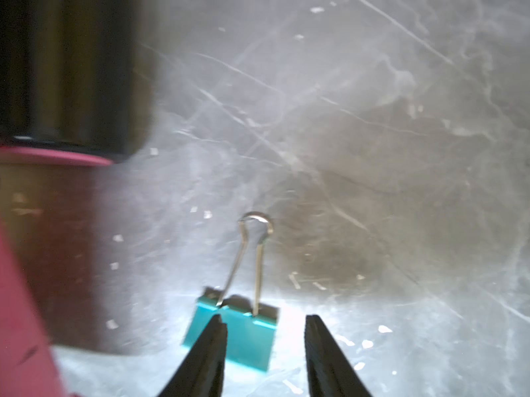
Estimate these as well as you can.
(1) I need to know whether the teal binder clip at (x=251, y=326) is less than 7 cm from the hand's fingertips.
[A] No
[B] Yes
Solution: B
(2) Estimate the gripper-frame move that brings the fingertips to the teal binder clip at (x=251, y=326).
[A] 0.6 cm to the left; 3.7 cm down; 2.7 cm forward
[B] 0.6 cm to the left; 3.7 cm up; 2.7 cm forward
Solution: A
